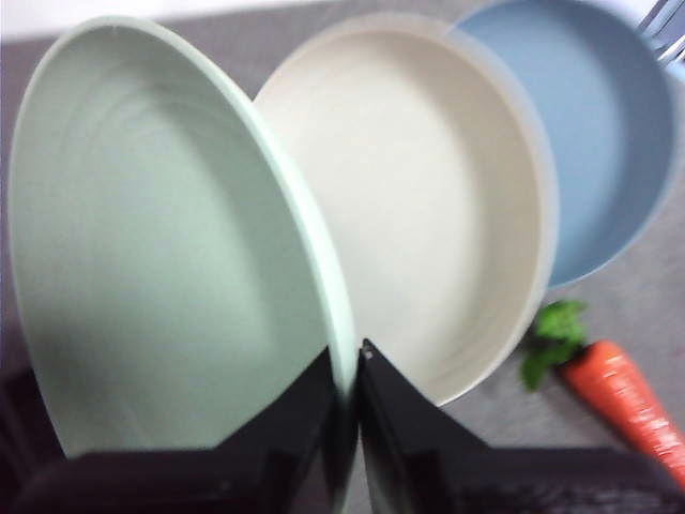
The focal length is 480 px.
The range from the camera to the cream plate at [428, 203] is 26.1 centimeters.
The estimated depth of the surface at [644, 257] from the camera is 47.6 centimeters.
In the depth comparison of the surface at [15, 87] and the green plate at [162, 245], the closer one is the green plate at [162, 245].
The distance separating the surface at [15, 87] and the surface at [3, 106] is roughly 2.4 centimeters.
Looking through the camera, the surface at [641, 201] is about 30.0 centimeters away.
Relative to the camera, the surface at [419, 282] sits at a depth of 26.7 centimeters.
Out of the surface at [75, 121] and the surface at [3, 106], closest to the camera is the surface at [75, 121].
The distance between the lens and the surface at [76, 214] is 20.2 centimeters.
